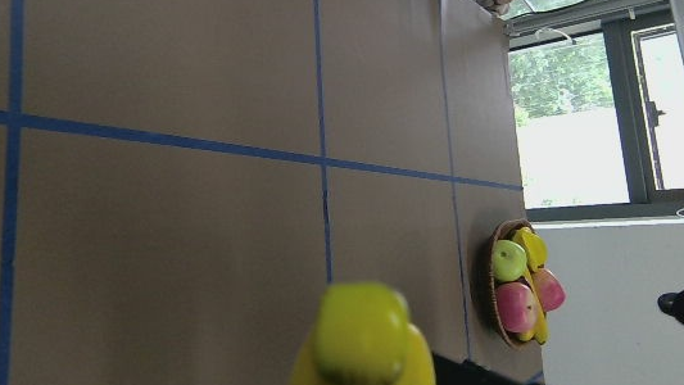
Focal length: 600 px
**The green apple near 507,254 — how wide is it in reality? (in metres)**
0.06 metres

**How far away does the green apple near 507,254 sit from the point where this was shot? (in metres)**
1.03 metres

